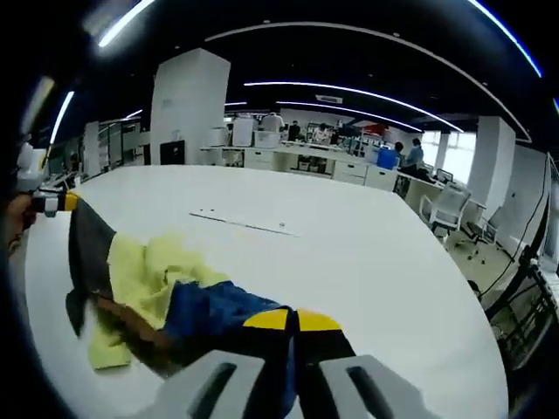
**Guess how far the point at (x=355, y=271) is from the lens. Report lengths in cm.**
30.5 centimetres

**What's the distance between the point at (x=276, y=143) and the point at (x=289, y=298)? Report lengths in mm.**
2289 millimetres

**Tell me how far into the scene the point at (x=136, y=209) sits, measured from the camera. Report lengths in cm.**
43.5 centimetres

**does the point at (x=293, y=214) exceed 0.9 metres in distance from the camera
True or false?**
false

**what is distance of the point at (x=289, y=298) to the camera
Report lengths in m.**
0.243 metres

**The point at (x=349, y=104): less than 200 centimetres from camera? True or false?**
false

